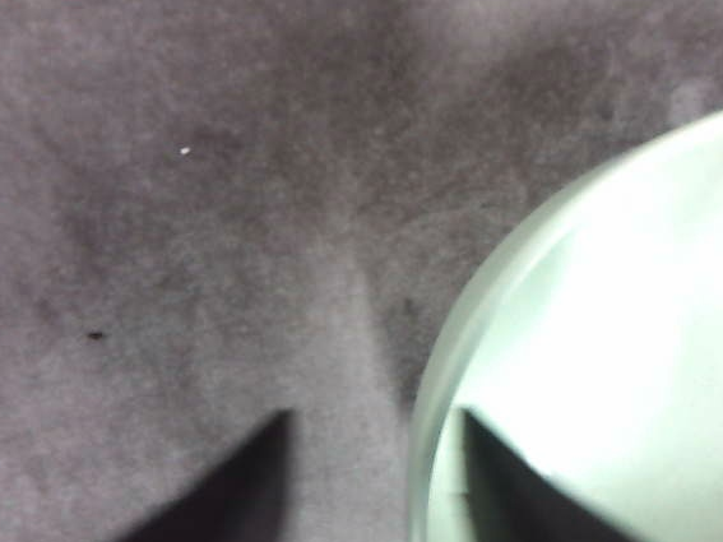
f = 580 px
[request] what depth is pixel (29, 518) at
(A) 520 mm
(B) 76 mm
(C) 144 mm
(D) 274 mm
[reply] (C)
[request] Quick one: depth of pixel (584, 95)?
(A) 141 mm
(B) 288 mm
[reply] (A)
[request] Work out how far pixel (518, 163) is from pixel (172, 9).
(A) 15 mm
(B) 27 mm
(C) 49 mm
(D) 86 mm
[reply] (D)
